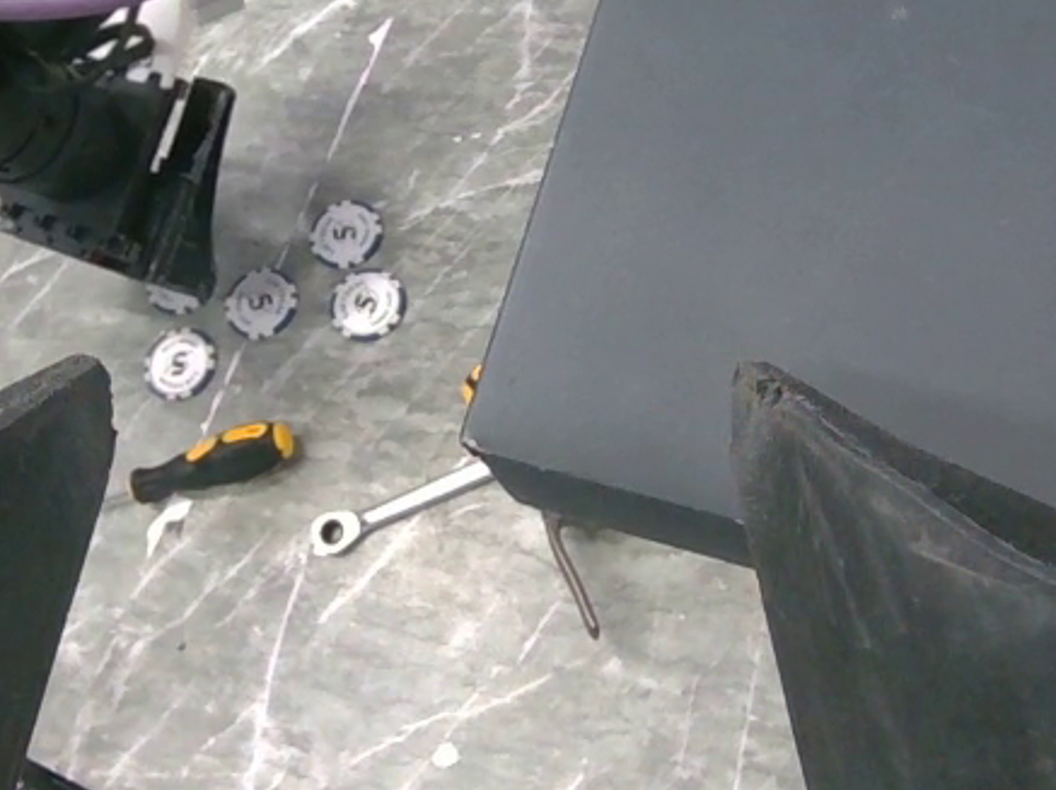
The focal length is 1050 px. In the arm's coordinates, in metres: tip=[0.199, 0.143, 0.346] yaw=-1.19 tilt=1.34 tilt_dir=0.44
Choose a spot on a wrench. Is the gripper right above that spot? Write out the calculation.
Wrench: at (339, 530)
Going straight down, the gripper lands at: (467, 440)
Gap right in the picture ≈ -0.139 m
Gap up in the picture ≈ 0.051 m, after correcting for the viewing angle (in raw pixels, the point is below the landing spot)
Picture right, in the arm's axes = (cos(yaw), sin(yaw)) = (cos(-1.19), sin(-1.19)) = (0.372, -0.928)
Picture up, in the arm's axes = (-sin(yaw), cos(yaw)) = (0.928, 0.372)
Move = gap right × picture right + gap up × picture up = -0.139 × (0.372, -0.928) + 0.051 × (0.928, 0.372) = (-0.004, 0.148) m
Goal = tip + move = (0.199, 0.143) + (-0.004, 0.148) = (0.195, 0.291) m
Distance to move = √((-0.004)² + 0.148²) = 0.148 m
Lined up (within 0.02 m)? 0.148 ≥ 0.02, so no
